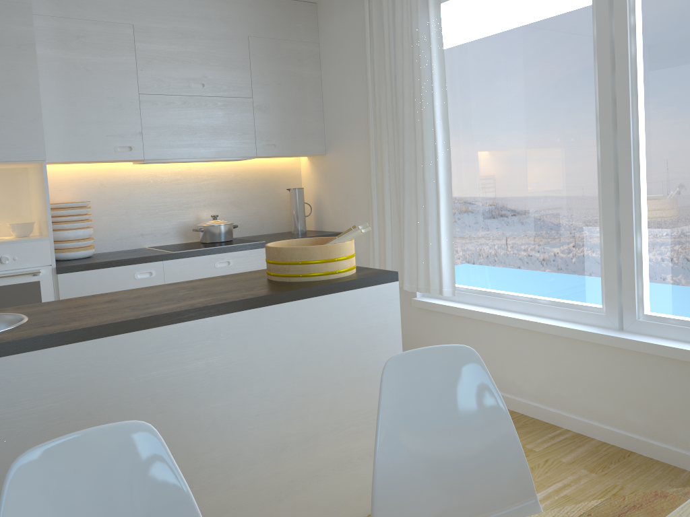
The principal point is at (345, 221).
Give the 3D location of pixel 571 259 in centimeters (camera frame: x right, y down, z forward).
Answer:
(116, 20, 306)

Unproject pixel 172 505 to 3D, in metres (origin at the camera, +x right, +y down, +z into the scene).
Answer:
(-0.33, 0.55, 1.15)

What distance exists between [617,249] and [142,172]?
3.08 meters

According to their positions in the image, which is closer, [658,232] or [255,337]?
[255,337]

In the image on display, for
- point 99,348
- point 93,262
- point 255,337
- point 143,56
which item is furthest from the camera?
point 143,56

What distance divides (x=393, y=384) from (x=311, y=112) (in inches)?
131

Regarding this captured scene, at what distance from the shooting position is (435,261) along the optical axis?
362 centimetres

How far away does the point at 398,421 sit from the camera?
4.74 ft

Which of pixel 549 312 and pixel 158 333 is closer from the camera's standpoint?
pixel 158 333

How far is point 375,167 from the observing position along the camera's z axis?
405cm

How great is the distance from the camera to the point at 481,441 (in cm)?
149

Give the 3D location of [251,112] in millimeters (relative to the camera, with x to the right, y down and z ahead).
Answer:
(-669, -771, 4246)

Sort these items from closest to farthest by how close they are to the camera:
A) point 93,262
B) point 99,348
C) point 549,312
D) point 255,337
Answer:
point 99,348 → point 255,337 → point 549,312 → point 93,262

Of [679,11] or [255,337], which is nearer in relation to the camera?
[255,337]

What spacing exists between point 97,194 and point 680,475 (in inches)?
144

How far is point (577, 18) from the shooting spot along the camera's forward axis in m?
2.91

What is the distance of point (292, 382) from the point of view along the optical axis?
2160mm

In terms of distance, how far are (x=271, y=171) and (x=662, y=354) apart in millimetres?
3113

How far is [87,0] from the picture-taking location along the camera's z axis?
142 inches

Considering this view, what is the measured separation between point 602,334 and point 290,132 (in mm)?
2589

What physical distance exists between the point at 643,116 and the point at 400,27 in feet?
5.26

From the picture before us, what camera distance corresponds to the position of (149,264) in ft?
12.0

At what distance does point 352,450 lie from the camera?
2.32 metres
